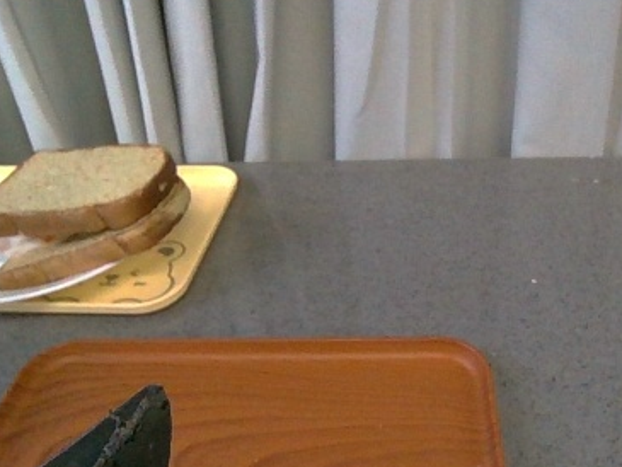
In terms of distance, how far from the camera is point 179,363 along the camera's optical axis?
474 millimetres

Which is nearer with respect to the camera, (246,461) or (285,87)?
(246,461)

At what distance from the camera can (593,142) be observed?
65.1 cm

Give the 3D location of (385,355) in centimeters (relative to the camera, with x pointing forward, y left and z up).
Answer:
(45.7, -5.1, -8.3)

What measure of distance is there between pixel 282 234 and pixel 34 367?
0.735 ft

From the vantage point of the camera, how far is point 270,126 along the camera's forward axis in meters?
0.708

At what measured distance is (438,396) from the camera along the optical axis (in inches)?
16.57

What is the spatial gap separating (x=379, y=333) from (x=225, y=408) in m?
0.119

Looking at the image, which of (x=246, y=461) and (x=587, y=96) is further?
(x=587, y=96)

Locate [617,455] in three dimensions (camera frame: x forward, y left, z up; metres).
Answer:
(0.369, -0.177, -0.129)

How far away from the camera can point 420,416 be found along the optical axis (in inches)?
16.03

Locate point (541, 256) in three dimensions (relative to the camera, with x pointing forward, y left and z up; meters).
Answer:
(0.544, -0.190, -0.019)

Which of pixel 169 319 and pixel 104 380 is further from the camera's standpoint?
pixel 169 319

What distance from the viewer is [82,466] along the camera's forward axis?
3.21 inches

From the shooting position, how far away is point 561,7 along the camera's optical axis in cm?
58.5

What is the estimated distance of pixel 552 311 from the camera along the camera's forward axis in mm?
482

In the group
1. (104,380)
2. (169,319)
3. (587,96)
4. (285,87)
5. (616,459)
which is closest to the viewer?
(616,459)

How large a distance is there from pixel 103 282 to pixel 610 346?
1.285 feet

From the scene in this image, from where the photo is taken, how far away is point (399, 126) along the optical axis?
675mm

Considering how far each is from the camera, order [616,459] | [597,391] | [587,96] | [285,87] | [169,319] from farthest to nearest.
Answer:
[285,87], [587,96], [169,319], [597,391], [616,459]

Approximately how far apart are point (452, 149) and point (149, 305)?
346mm

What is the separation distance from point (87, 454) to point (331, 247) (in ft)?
1.639

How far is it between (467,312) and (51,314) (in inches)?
12.40
